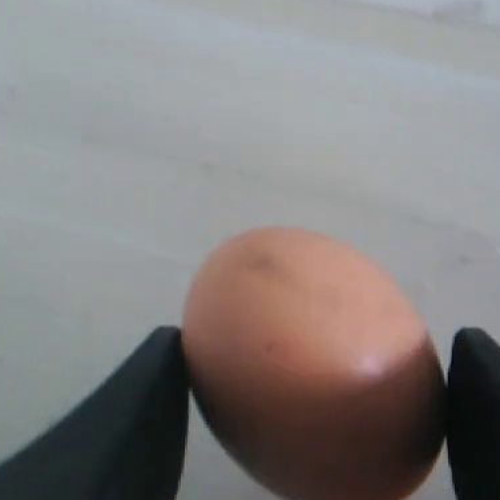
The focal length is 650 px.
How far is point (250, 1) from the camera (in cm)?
27.8
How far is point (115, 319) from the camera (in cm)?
19.6
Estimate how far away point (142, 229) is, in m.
0.21
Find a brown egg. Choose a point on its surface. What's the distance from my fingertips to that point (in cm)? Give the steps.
Where the fingertips would meet: at (321, 375), depth ≈ 12.0 cm
Brown egg: at (318, 378), depth ≈ 9.5 cm
Ahead = object depth - fingertip depth = 9.5 - 12.0 = -2.5 cm
Right of the fingertips ≈ 0.0 cm
Down from the fingertips ≈ -0.6 cm
Straight-line distance = √(ahead² + right² + down²) = √((-2.5)² + 0.0² + (-0.6)²) = 2.6 cm
